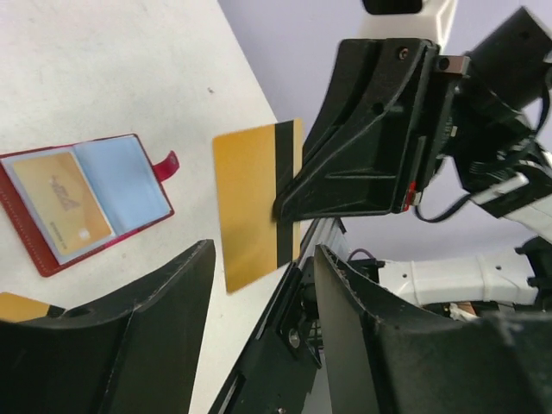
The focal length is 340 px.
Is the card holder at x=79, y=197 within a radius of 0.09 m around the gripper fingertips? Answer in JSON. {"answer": false}
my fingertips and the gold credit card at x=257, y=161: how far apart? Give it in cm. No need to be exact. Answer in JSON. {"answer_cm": 4}
